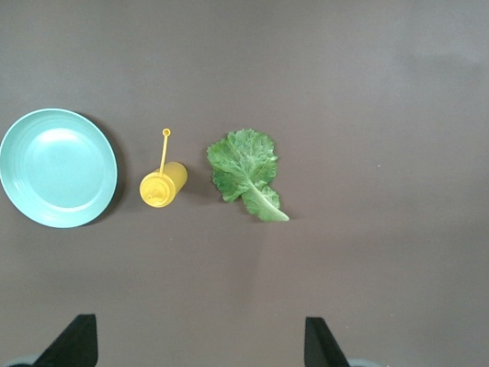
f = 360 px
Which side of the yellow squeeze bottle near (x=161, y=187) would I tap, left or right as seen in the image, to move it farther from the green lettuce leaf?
right
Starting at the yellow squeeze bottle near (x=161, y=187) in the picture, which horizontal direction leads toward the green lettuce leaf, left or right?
right
